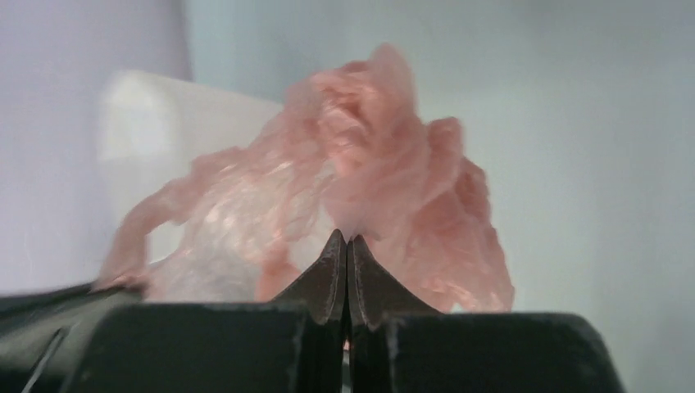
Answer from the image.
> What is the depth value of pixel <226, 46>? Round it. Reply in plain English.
Seen from the camera, pixel <226, 46> lies at a depth of 77cm.
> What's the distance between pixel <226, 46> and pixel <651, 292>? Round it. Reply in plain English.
The straight-line distance between pixel <226, 46> and pixel <651, 292> is 83cm.
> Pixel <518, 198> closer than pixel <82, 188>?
Yes
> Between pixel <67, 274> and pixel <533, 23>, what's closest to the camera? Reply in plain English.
Between pixel <533, 23> and pixel <67, 274>, the nearer to the camera turns out to be pixel <533, 23>.
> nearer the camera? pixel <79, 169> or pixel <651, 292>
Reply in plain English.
Checking pixel <79, 169> against pixel <651, 292>, the one with less depth is pixel <651, 292>.
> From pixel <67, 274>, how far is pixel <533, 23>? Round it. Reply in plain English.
A string stretched from pixel <67, 274> to pixel <533, 23> would measure 91cm.
